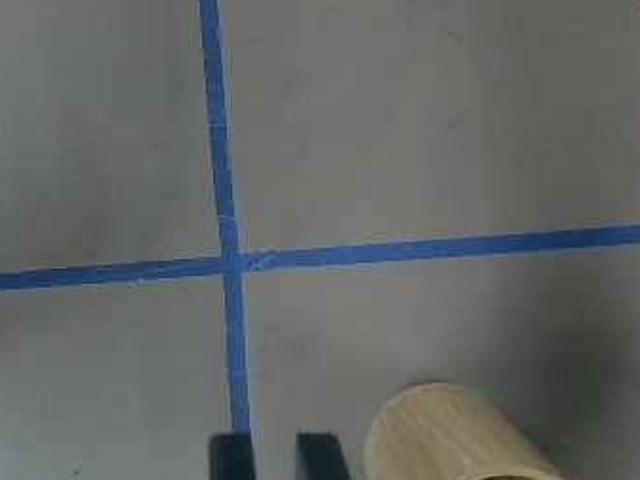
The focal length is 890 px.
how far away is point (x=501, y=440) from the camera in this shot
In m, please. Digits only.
0.41
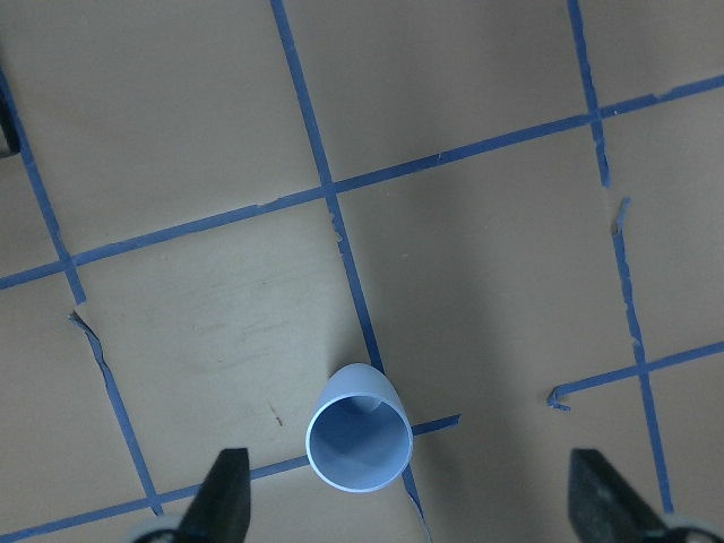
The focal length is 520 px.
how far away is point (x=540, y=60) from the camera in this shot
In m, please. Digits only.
0.45
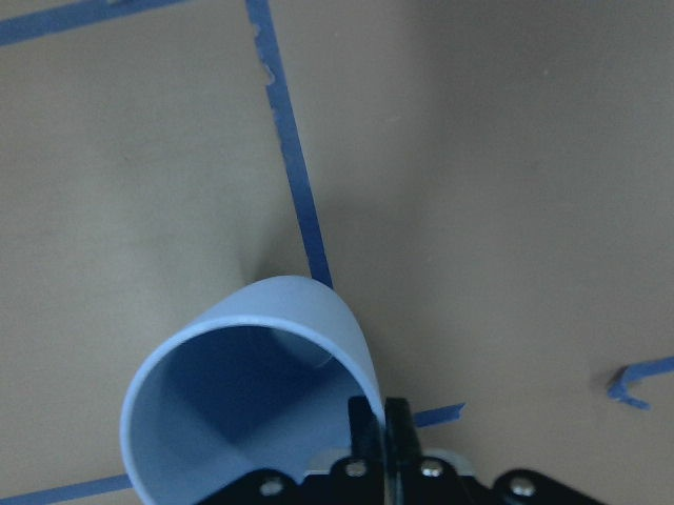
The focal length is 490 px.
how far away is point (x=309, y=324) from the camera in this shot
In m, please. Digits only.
0.15
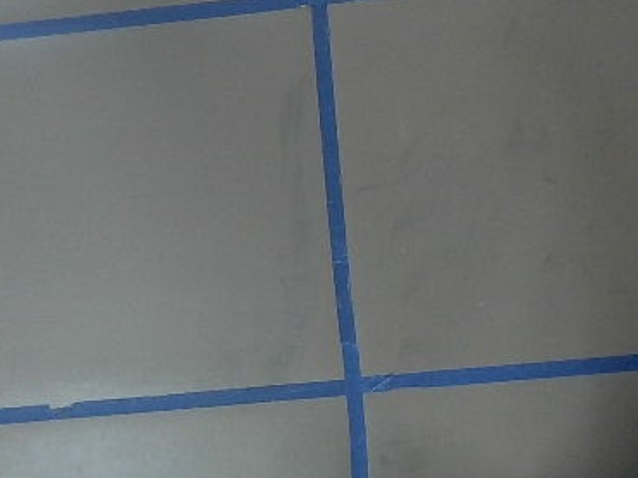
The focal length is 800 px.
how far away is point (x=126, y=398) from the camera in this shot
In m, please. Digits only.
0.49
